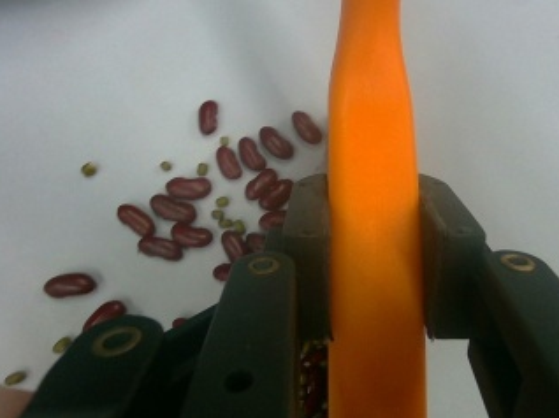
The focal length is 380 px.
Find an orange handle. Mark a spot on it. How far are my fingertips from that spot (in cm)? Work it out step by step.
Where the fingertips would meet: pixel (368, 232), depth ≈ 11.2 cm
Orange handle: pixel (377, 348), depth ≈ 8.3 cm
Ahead = object depth - fingertip depth = 8.3 - 11.2 = -2.9 cm
Right of the fingertips ≈ 0.0 cm
Down from the fingertips ≈ 2.3 cm
Total distance = sqrt(ahead^2 + right^2 + down^2) = sqrt((-2.9)^2 + 0.0^2 + 2.3^2) = 3.7 cm
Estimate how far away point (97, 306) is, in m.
0.139
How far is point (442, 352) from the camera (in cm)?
15.6
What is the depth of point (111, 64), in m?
0.156
